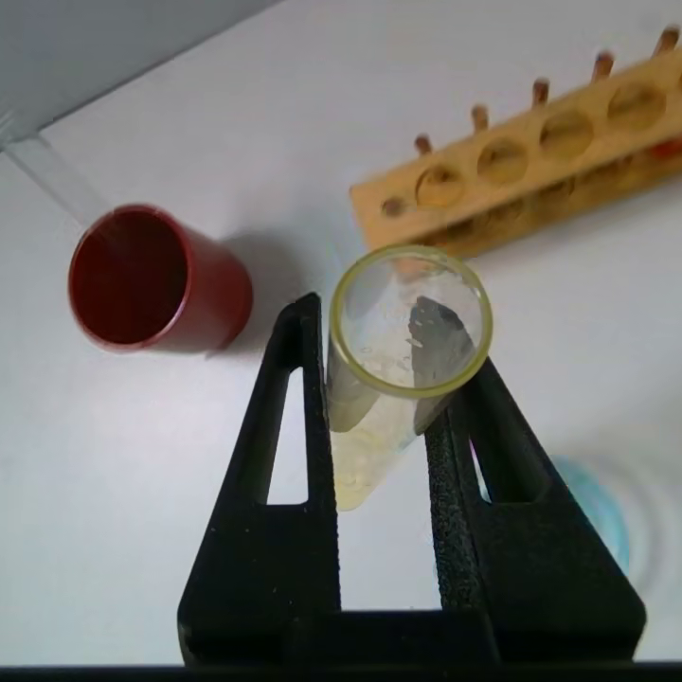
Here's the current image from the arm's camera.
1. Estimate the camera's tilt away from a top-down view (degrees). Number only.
18
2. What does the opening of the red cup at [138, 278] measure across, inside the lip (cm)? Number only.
8
